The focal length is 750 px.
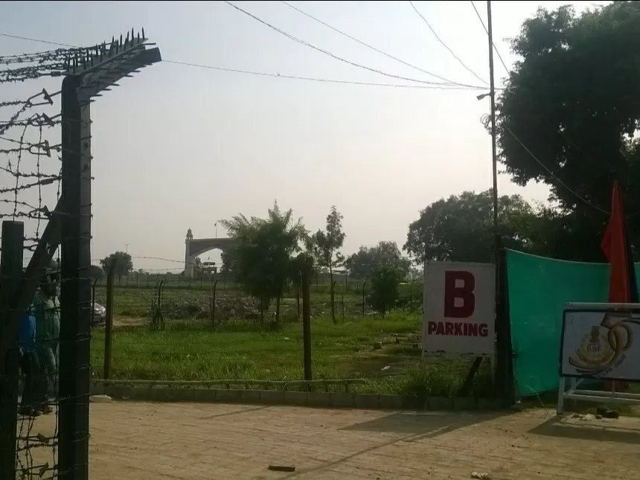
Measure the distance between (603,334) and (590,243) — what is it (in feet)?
42.1

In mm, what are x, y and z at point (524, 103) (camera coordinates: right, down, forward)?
(5753, -3839, 21286)

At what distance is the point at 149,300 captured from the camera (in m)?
30.1

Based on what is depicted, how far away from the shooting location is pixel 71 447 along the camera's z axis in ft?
14.0

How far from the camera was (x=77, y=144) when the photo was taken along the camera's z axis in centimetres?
428

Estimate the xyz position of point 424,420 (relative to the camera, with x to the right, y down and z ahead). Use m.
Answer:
(1.21, 2.09, 8.73)

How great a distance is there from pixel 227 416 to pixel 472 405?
3098 mm

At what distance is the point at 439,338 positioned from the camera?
9801 mm

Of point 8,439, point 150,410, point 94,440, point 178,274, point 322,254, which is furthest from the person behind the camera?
point 322,254

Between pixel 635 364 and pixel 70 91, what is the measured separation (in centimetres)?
722

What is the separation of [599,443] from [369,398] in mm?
3070

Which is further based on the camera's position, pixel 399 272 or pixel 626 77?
pixel 399 272

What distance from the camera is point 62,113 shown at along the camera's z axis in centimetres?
427

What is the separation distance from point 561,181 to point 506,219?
9.08 meters

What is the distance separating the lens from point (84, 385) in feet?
14.2

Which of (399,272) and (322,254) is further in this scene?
(322,254)

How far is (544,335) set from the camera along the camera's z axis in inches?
407

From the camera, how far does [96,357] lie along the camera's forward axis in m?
13.1

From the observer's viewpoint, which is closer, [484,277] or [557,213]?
[484,277]

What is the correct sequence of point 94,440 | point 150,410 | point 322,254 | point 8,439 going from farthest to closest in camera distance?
1. point 322,254
2. point 150,410
3. point 94,440
4. point 8,439

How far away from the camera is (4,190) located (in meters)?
4.30

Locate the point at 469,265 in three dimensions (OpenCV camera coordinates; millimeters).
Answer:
(1950, 330, 9806)

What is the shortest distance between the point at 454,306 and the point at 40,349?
16.9ft
